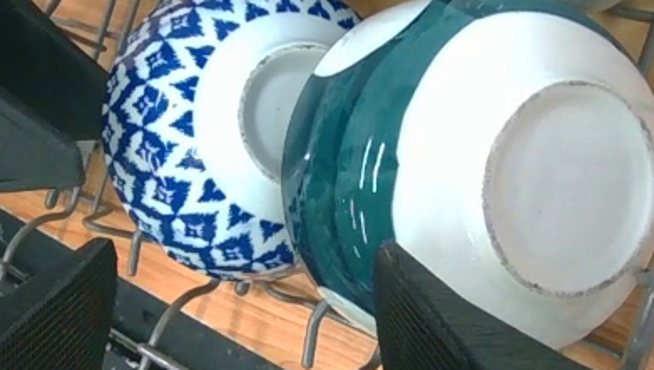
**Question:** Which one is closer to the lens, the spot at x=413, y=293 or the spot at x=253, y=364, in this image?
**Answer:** The spot at x=413, y=293.

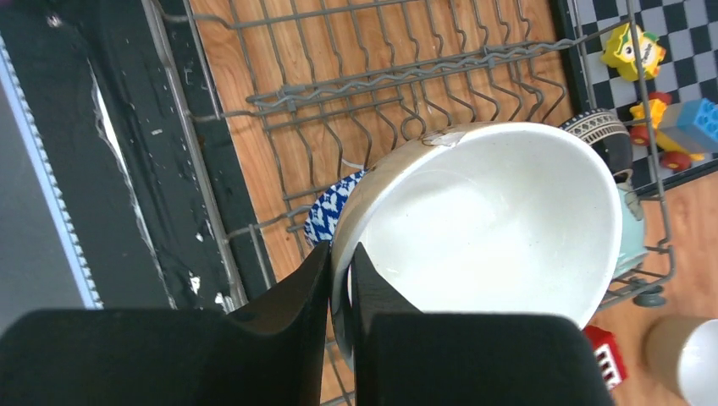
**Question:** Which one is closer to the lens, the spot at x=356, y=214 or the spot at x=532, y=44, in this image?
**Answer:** The spot at x=356, y=214.

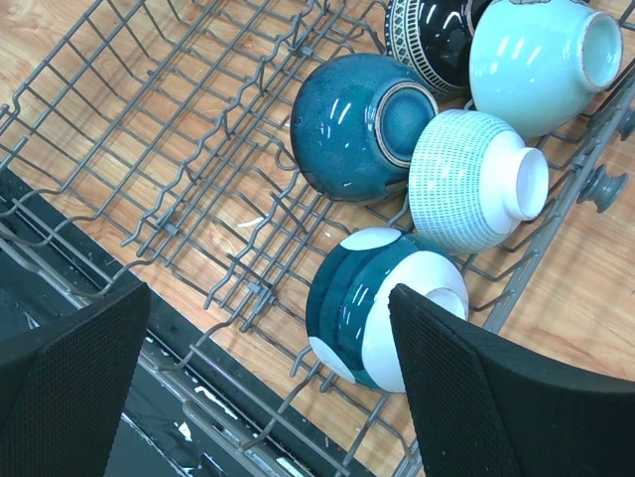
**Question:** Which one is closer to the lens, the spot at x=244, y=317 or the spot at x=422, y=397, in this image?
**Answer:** The spot at x=422, y=397.

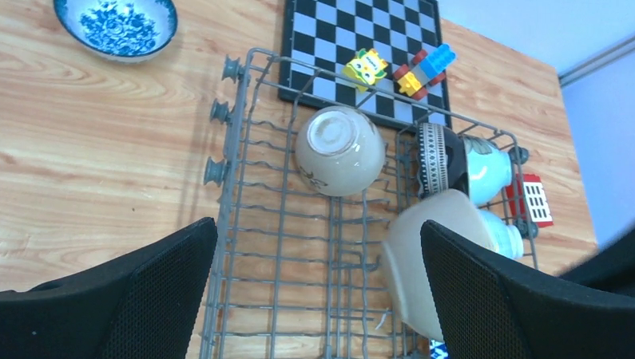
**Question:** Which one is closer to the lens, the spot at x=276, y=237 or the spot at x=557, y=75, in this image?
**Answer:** The spot at x=276, y=237.

